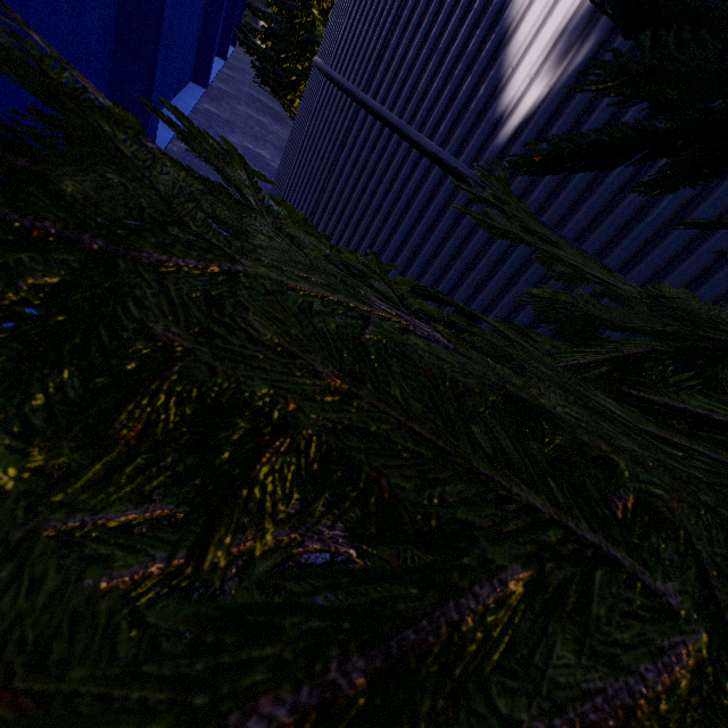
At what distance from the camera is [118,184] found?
1.83ft

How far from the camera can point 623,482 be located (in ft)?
1.97

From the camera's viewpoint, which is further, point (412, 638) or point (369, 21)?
point (369, 21)

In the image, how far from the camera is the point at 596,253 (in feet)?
8.63

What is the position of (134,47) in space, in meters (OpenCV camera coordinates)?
(-3.07, -4.25, 4.88)

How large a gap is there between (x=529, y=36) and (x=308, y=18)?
16.4 metres

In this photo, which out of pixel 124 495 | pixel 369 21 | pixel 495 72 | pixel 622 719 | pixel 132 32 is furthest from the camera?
pixel 132 32

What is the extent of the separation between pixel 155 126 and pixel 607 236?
6.91 meters

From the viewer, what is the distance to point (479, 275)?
3.20m

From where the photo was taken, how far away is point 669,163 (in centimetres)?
83

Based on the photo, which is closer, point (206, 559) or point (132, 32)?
point (206, 559)

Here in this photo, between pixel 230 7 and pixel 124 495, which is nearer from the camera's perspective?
pixel 124 495

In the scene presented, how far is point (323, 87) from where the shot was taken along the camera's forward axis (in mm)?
5051

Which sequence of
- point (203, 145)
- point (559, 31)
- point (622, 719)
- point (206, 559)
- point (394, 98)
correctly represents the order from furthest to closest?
1. point (394, 98)
2. point (559, 31)
3. point (203, 145)
4. point (622, 719)
5. point (206, 559)

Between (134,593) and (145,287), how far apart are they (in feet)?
1.26

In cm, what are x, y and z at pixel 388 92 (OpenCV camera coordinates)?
(26, -283, 380)

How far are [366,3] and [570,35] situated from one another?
2.94 m

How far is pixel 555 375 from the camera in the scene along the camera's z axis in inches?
44.6

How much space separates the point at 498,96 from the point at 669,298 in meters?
2.22

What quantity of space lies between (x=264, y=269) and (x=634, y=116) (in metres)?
2.98

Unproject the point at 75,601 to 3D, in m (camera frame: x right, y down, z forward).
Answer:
(-0.22, 0.18, 0.27)

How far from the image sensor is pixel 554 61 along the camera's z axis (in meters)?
2.64

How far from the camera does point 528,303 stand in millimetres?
1639
